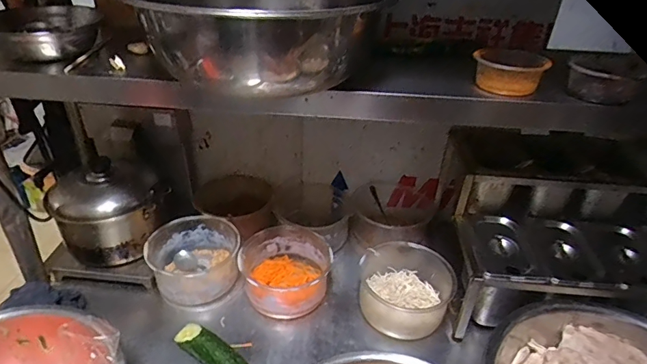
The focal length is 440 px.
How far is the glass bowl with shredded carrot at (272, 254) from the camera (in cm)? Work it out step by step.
Edges: (237, 261), (333, 261)
True size: about 19.0 cm
Size in the image = 333 - 237 = 96 px
Depth = focal length * true size / size in the image = 440 * 19.0 / 96 = 87.1 cm
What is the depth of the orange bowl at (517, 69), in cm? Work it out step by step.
Edges: (472, 56), (552, 62)
True size: about 11.5 cm
Size in the image = sqrt((552 - 472)^2 + (62 - 56)^2) = 80 px
Depth = focal length * true size / size in the image = 440 * 11.5 / 80 = 63.2 cm
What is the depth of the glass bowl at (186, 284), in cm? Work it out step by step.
Edges: (143, 248), (239, 248)
True size: about 19.3 cm
Size in the image = 239 - 143 = 96 px
Depth = focal length * true size / size in the image = 440 * 19.3 / 96 = 88.5 cm
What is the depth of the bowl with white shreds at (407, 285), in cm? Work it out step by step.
Edges: (406, 241), (406, 340)
True size: about 19.1 cm
Size in the image = 340 - 241 = 99 px
Depth = focal length * true size / size in the image = 440 * 19.1 / 99 = 84.9 cm
